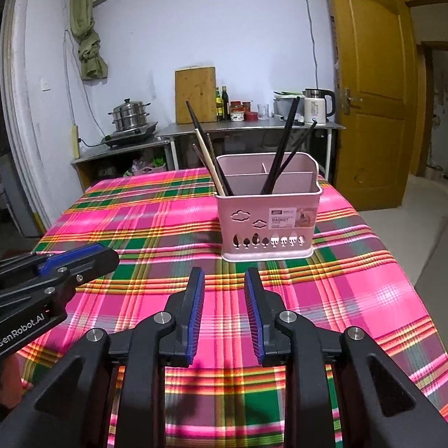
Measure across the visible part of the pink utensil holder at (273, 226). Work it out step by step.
Actual size ≈ 13.8 cm
Edge pixels: (218, 209), (318, 204)
Size in pixels = √((318 - 218)² + (209 - 204)²) = 100 px
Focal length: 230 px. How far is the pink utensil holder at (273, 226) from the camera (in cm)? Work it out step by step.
Distance = focal length · actual size / size in pixels = 230 · 13.8 / 100 = 31.7 cm
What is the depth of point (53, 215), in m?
1.176
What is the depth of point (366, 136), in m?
1.318
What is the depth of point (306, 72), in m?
1.409
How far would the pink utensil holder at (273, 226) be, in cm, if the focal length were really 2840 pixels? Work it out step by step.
Distance = focal length · actual size / size in pixels = 2840 · 13.8 / 100 = 391.9 cm
